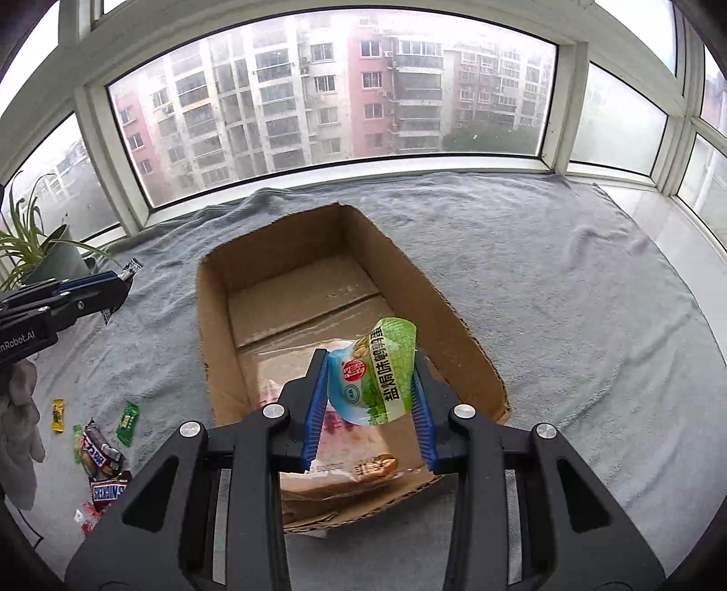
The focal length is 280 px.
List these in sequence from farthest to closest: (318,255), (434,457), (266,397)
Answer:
1. (318,255)
2. (266,397)
3. (434,457)

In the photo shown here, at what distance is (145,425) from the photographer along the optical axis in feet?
0.606

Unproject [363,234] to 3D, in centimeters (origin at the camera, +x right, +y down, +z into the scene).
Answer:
(-0.1, -5.3, 27.9)

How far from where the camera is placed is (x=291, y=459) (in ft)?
0.203

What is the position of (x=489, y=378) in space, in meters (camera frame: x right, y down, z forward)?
(0.080, 0.059, 0.162)

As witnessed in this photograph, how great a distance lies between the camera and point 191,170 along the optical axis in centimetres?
40.0

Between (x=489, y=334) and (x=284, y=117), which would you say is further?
(x=284, y=117)

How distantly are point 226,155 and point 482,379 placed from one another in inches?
19.17

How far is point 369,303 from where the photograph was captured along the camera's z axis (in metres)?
0.273

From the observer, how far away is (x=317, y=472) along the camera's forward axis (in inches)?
5.21

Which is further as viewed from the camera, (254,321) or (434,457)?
(254,321)

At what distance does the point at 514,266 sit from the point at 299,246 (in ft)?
0.828

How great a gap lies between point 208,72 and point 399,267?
1.375ft

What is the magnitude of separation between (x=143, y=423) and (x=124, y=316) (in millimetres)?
172

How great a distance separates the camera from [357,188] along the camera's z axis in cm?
43.8

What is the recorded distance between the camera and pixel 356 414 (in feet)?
0.330

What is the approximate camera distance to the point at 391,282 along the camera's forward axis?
256mm

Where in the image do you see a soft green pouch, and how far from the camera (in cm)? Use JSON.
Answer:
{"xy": [377, 373], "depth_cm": 10.0}
